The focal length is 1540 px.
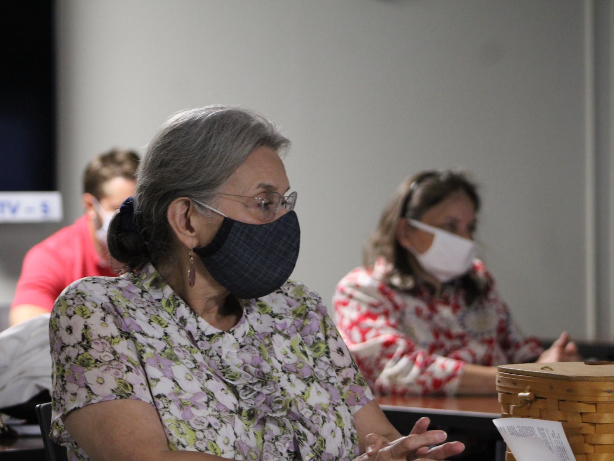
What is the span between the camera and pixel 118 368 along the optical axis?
105 inches

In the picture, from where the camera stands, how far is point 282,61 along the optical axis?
728 cm

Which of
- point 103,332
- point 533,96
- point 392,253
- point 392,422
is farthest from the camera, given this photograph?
point 533,96

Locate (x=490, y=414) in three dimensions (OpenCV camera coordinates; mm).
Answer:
(441, 443, 3704)

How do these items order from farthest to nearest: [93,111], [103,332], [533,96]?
[533,96]
[93,111]
[103,332]

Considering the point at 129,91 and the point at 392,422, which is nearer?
the point at 392,422

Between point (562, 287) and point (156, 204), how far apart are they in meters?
7.05

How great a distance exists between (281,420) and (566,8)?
732cm

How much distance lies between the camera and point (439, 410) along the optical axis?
393 centimetres

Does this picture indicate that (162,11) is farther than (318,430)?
Yes

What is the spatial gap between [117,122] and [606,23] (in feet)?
15.1

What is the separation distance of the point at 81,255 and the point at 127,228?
287 cm

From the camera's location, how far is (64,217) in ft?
21.4

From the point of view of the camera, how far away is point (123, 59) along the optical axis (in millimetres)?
6560

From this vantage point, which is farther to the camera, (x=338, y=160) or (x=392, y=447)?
(x=338, y=160)

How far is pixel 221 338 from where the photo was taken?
3.05 metres

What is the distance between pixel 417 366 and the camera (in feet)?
15.4

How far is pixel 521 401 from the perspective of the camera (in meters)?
2.75

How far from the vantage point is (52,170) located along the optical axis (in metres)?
6.34

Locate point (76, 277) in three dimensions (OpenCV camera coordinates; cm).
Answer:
(-90, 18, 604)

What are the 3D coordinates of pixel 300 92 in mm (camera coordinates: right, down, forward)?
(-31, -662, 7379)

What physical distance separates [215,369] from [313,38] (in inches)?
185

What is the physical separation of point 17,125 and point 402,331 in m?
1.95
